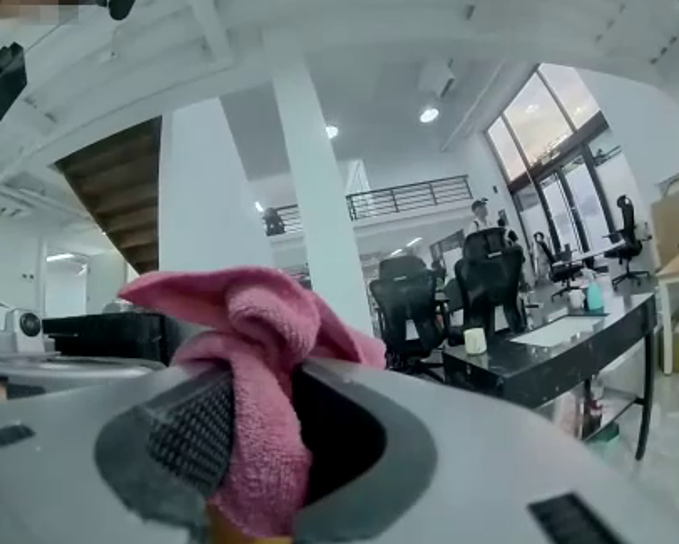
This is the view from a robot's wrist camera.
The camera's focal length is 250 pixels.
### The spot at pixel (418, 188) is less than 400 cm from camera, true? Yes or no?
No

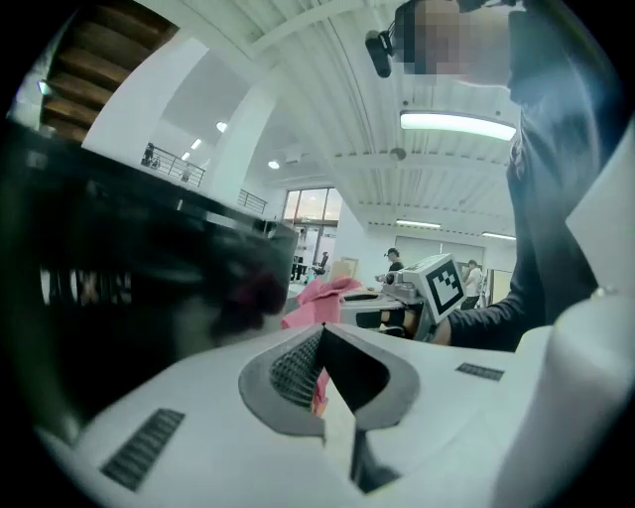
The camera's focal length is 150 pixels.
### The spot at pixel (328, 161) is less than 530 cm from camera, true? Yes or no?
Yes

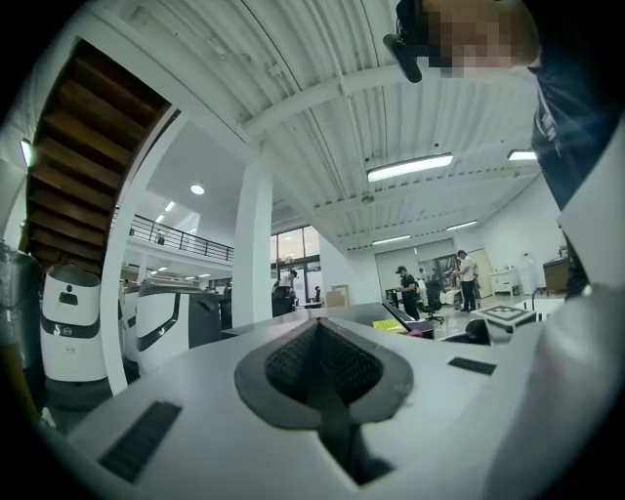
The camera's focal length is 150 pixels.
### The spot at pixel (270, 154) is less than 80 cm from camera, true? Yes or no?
No

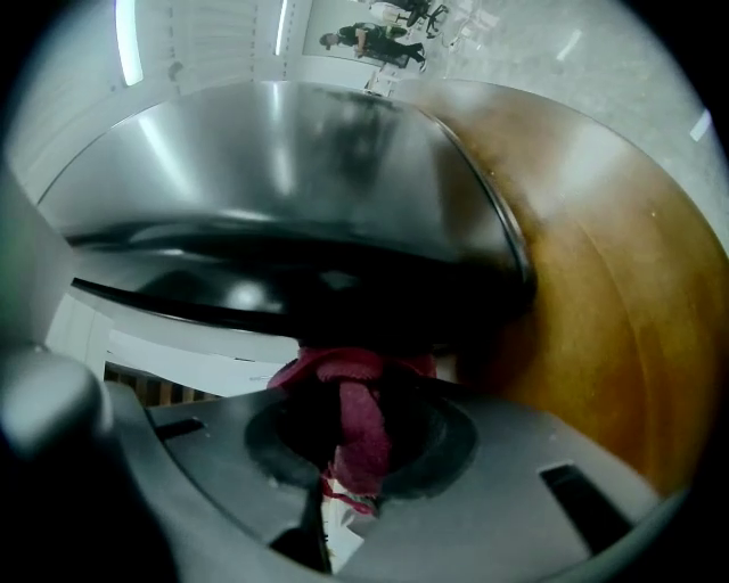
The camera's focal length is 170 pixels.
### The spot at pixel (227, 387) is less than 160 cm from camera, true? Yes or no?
Yes

